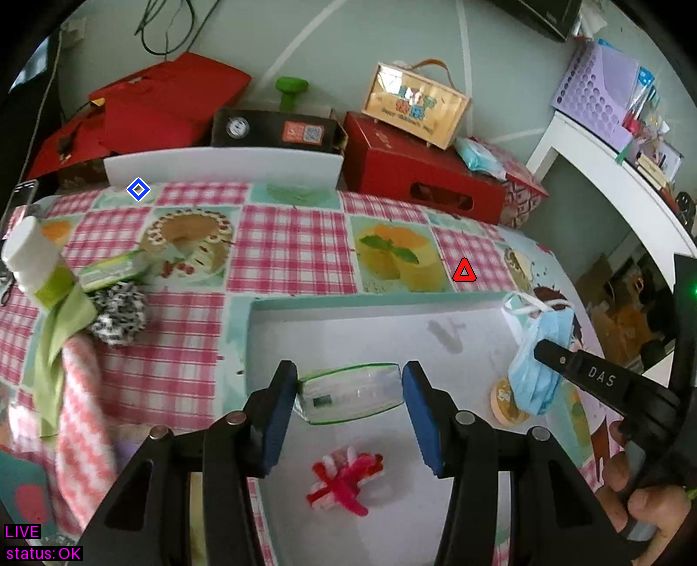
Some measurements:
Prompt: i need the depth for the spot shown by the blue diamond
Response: approx. 26.9 cm

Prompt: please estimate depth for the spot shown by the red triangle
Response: approx. 33.0 cm

